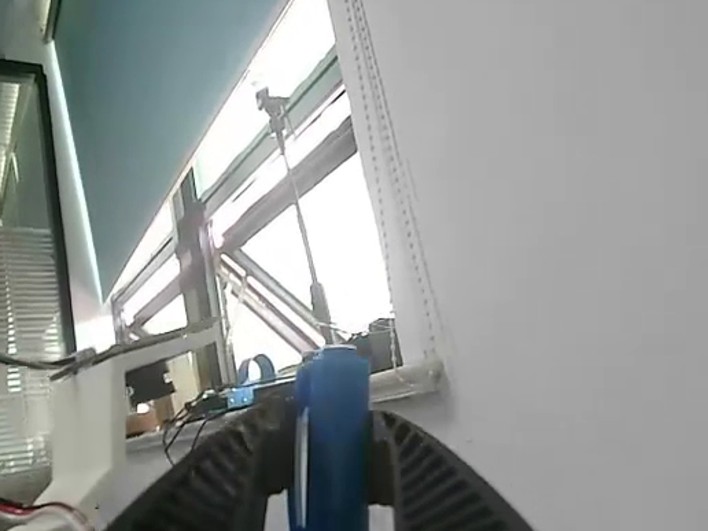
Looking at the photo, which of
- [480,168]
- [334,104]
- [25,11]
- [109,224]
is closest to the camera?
[480,168]

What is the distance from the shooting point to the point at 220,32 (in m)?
1.071

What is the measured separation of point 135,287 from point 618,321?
1549 mm

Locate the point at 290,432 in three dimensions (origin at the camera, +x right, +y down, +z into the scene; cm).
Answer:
(-1.2, 3.3, 12.0)

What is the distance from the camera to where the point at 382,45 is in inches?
25.44

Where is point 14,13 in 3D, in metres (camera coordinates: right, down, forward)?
(-1.149, -0.853, 2.162)

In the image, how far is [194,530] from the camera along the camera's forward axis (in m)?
0.089

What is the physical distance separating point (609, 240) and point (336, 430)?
37.2 centimetres

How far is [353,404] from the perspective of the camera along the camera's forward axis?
12.2cm

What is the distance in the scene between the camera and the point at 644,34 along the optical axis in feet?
1.369

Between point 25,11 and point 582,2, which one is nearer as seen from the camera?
point 582,2

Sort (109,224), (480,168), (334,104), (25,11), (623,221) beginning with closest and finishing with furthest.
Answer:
(623,221), (480,168), (334,104), (109,224), (25,11)

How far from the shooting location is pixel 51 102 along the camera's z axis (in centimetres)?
218.3

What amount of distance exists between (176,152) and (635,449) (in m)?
1.064

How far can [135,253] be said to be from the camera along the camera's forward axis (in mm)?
1554

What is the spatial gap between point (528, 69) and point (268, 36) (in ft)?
1.691

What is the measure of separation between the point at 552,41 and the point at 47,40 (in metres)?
2.195

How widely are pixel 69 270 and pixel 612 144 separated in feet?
6.494

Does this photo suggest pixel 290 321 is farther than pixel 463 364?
Yes

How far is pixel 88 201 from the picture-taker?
1.850 meters

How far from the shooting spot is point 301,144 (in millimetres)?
1010

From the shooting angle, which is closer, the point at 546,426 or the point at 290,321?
the point at 546,426

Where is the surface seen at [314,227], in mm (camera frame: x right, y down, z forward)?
(-62, -61, 982)
